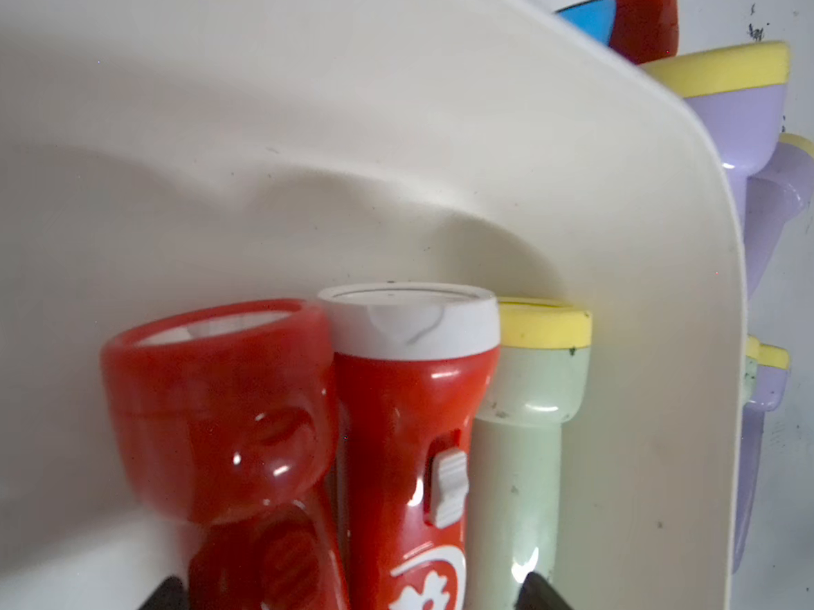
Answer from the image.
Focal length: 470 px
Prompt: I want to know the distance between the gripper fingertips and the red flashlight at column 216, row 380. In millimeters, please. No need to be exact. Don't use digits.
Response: Fifty-one millimetres

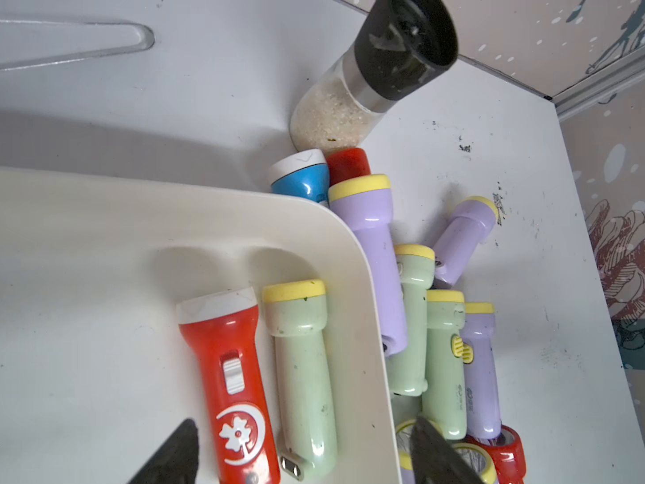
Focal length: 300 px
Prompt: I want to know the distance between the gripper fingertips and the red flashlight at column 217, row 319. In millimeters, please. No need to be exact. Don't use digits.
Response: Eighty-eight millimetres

